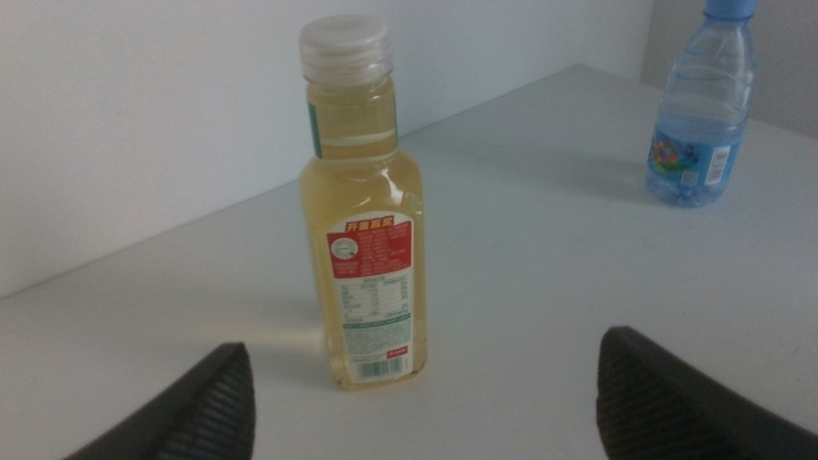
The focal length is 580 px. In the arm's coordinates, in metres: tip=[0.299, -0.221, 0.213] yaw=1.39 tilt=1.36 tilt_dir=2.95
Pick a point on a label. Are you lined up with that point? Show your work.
Label: pixel (372, 288)
Spot straight below the gripper: below the image
Error right in the image ≈ -0.022 m
Error up in the image ≈ 0.156 m
Image right, in the arm's axes = (cos(yaw), sin(yaw)) = (cos(1.39), sin(1.39)) = (0.180, 0.984)
Image up, in the arm's axes = (-sin(yaw), cos(yaw)) = (-0.984, 0.180)
Move = error right · image right + error up · image up = -0.022 · (0.180, 0.984) + 0.156 · (-0.984, 0.180) = (-0.157, 0.006) m
Target = tip + move = (0.299, -0.221) + (-0.157, 0.006) = (0.142, -0.215) m
Length of the move = √((-0.157)² + 0.006²) = 0.157 m
Lined up (within 0.02 m)? 0.157 ≥ 0.02, so no
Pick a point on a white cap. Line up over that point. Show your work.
White cap: pixel (344, 41)
Spot straight below the gripper: below the image
Error right in the image ≈ -0.028 m
Error up in the image ≈ 0.161 m
Image right, in the arm's axes = (cos(yaw), sin(yaw)) = (cos(1.39), sin(1.39)) = (0.180, 0.984)
Image up, in the arm's axes = (-sin(yaw), cos(yaw)) = (-0.984, 0.180)
Move = error right · image right + error up · image up = -0.028 · (0.180, 0.984) + 0.161 · (-0.984, 0.180) = (-0.163, 0.001) m
Target = tip + move = (0.299, -0.221) + (-0.163, 0.001) = (0.136, -0.220) m
Length of the move = √((-0.163)² + 0.001²) = 0.163 m
Already lined up (within 0.02 m)? 0.163 ≥ 0.02, so no
